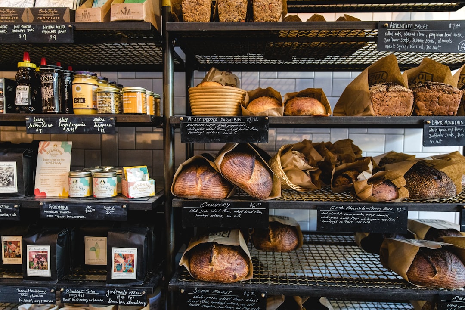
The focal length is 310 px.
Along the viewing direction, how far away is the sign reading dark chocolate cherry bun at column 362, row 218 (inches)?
about 35.9 inches
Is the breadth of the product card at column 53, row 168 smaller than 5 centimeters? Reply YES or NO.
NO
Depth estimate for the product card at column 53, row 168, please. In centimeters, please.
about 100.9 centimeters
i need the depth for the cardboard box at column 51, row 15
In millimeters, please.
about 935 millimeters
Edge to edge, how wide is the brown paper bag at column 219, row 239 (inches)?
about 7.5 inches
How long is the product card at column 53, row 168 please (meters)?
about 0.179 meters
